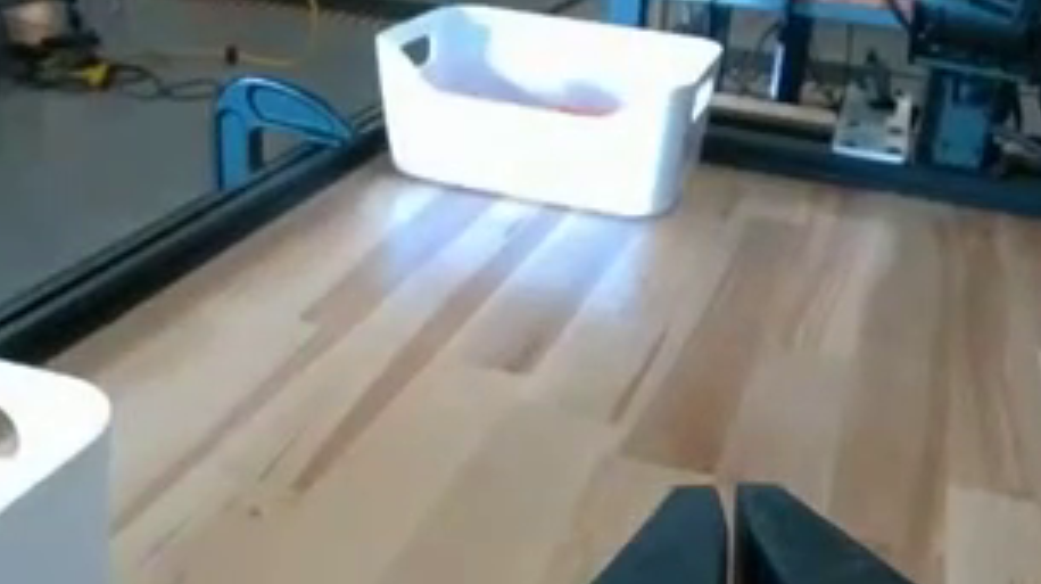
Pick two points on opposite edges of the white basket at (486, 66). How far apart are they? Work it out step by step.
Actual span ≈ 19.1 cm
Edge pixels: (380, 82), (700, 133)
Span in the image = √((700 − 380)² + (133 − 82)²) = 324 px
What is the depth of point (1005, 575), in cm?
38.4
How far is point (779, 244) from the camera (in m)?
0.638
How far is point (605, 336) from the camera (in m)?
0.517
